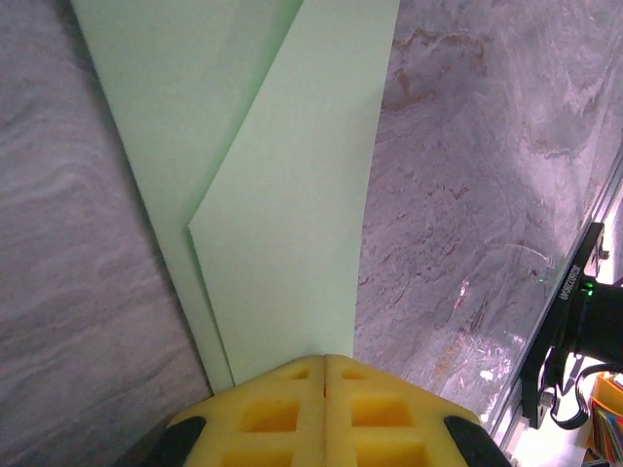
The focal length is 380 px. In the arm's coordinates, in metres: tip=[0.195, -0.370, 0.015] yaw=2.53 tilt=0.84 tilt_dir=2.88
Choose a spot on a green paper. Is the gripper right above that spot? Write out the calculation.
Green paper: at (275, 226)
Spot straight below the gripper: (312, 372)
Error right in the picture ≈ -0.012 m
Error up in the picture ≈ 0.039 m
Picture right, in the arm's axes = (cos(yaw), sin(yaw)) = (cos(2.53), sin(2.53)) = (-0.819, 0.574)
Picture up, in the arm's axes = (-sin(yaw), cos(yaw)) = (-0.574, -0.819)
Move = error right × picture right + error up × picture up = -0.012 × (-0.819, 0.574) + 0.039 × (-0.574, -0.819) = (-0.013, -0.039) m
New position = tip + move = (0.195, -0.370) + (-0.013, -0.039) = (0.182, -0.409) m
Distance to move = √((-0.013)² + (-0.039)²) = 0.041 m
Lined up (within 0.02 m)? 0.041 ≥ 0.02, so no
